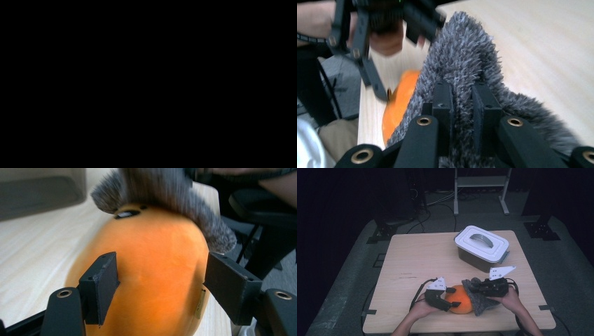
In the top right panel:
From this vantage point, how far off is the cloth at [464, 56]? Report lengths in mm. Reply in plain English.
That's 100 millimeters.

What's the z-distance of the spot at pixel [420, 98] from the camera? Report lengths in mm. Reply in plain English.
The spot at pixel [420, 98] sits about 98 millimeters away.

Let me know the depth of the spot at pixel [489, 153]. Report lengths in mm. Reply in plain English.
It's 79 millimeters away.

How far is the spot at pixel [361, 96] from where the picture was taken? Report lengths in mm. Reply in plain English.
About 298 millimeters from the camera.

